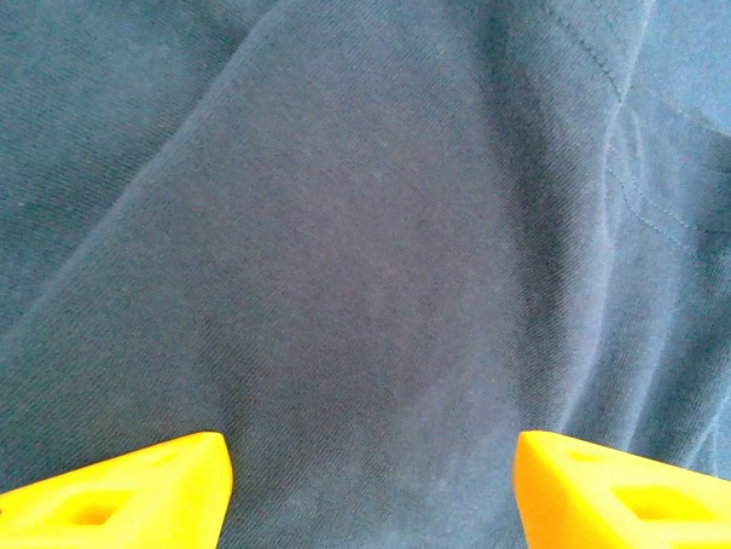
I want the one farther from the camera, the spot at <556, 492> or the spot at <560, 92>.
The spot at <560, 92>.
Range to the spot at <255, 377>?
3.7 inches.
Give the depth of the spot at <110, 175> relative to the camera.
3.3 inches.
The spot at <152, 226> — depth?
3.4 inches.
